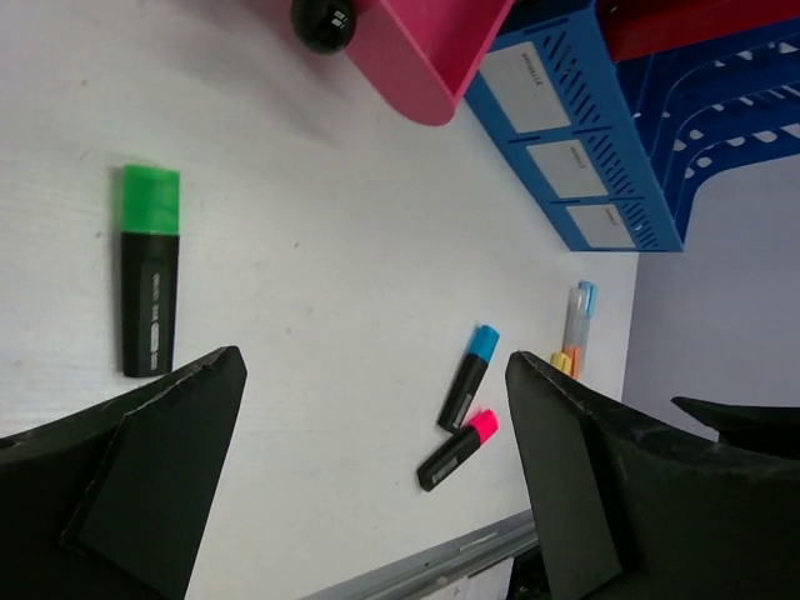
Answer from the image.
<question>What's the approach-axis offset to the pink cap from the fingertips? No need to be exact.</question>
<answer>Projected onto the approach axis, the distance from the fingertips to the pink cap comes to 0.13m.</answer>
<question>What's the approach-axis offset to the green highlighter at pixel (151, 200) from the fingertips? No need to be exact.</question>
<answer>Projected onto the approach axis, the distance from the fingertips to the green highlighter comes to 0.11m.</answer>
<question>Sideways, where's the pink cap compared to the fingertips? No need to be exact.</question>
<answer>The TCP must translate sideways to align with the pink cap, by 0.09m right.</answer>
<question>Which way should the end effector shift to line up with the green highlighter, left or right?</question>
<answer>Relative to my fingers, the green highlighter is on my left.</answer>
